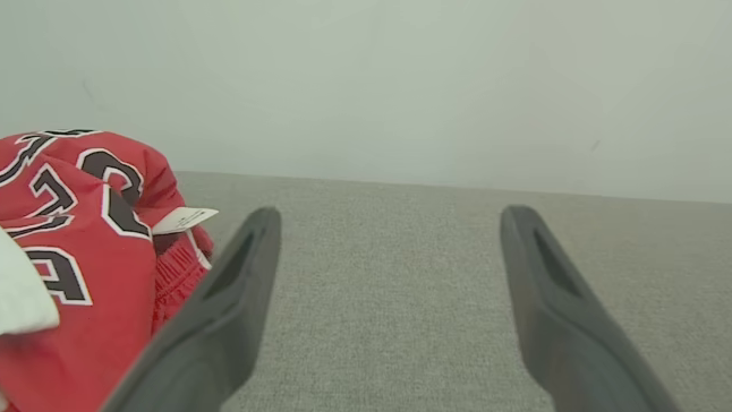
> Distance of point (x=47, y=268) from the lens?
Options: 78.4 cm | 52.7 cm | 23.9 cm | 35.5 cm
23.9 cm
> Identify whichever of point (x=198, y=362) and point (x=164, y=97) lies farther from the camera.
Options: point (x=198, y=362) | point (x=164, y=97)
point (x=164, y=97)
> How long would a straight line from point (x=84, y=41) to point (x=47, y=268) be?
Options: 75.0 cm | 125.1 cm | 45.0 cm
45.0 cm
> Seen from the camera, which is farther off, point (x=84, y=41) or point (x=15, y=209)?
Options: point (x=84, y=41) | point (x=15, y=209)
point (x=84, y=41)
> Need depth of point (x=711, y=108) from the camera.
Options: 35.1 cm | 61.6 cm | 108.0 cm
61.6 cm
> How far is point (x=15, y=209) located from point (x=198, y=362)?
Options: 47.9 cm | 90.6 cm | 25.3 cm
25.3 cm
